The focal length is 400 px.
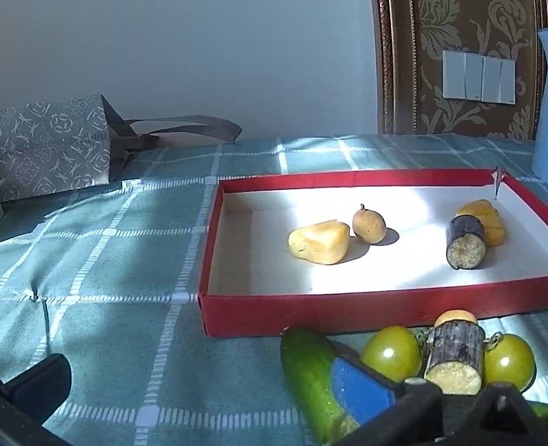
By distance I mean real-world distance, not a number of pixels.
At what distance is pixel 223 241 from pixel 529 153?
1.800 feet

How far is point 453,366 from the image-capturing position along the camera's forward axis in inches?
7.14

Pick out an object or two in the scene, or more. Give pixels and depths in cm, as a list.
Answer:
- bark-covered stub [456, 360]: 18.0 cm
- dark cut stub [465, 243]: 28.3 cm
- small round brown fruit [369, 224]: 31.9 cm
- grey patterned bag [28, 147]: 44.4 cm
- red tray [390, 309]: 23.1 cm
- yellow ribbed fruit [488, 221]: 31.9 cm

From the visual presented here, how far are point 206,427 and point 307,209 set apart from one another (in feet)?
0.790

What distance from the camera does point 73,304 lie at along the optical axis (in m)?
0.272

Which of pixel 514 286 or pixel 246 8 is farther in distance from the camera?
pixel 246 8

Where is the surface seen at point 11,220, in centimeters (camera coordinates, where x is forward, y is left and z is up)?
(41.4, 32.3, 0.9)

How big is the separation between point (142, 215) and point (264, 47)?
44.2cm

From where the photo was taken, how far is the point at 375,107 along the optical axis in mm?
734

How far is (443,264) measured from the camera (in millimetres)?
302

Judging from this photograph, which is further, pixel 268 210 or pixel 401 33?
pixel 401 33

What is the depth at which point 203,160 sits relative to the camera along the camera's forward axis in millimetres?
536

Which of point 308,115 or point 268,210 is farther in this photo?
point 308,115

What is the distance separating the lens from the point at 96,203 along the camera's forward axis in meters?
0.435

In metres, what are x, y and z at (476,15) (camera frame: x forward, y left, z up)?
(0.599, -0.396, 0.390)

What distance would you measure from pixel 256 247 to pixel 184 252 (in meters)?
0.063

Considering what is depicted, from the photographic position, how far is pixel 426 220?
0.361 m

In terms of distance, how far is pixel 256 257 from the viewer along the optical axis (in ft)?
1.047
